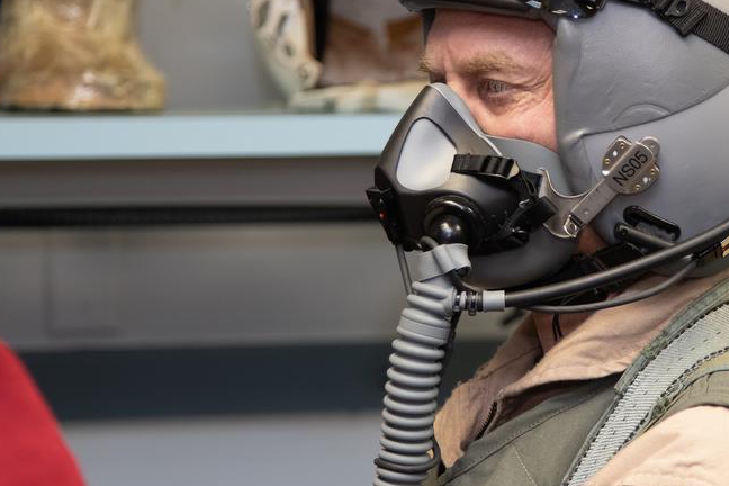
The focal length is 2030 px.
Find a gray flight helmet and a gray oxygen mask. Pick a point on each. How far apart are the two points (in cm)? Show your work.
Gray flight helmet: pixel (633, 34), depth ≈ 129.1 cm
Gray oxygen mask: pixel (471, 192), depth ≈ 130.4 cm
Offset in the image plane ≈ 14.4 cm
Depth offset = 130.4 − 129.1 = 1.3 cm
Distance = √(offset in the image plane² + depth offset²) = √(14.4² + 1.3²) = 14.5 cm
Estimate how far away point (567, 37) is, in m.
1.292
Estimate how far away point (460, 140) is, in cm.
132.3
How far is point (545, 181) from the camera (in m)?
1.313
